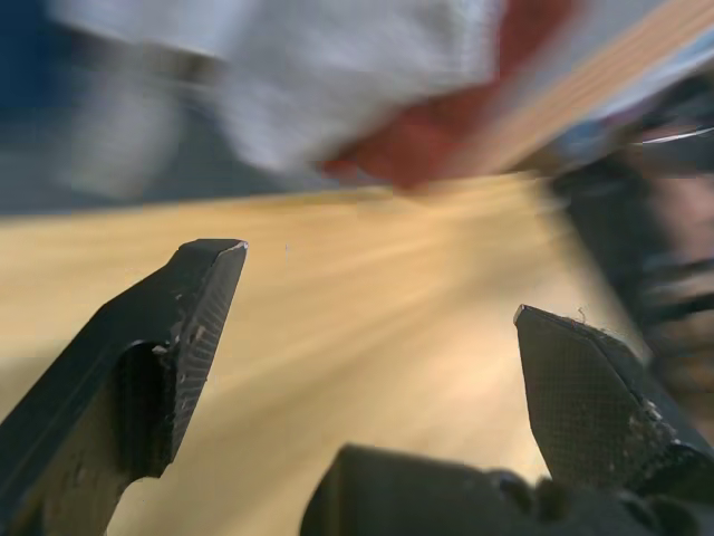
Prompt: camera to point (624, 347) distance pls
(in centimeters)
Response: Around 7.4 cm.

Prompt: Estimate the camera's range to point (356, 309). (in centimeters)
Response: Around 28.8 cm.

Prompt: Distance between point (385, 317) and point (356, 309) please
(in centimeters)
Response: Around 2.1 cm.

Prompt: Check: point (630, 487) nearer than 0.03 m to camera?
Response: No.

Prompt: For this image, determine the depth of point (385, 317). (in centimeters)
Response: Around 29.4 cm.

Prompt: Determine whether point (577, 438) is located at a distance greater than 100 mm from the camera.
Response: No.

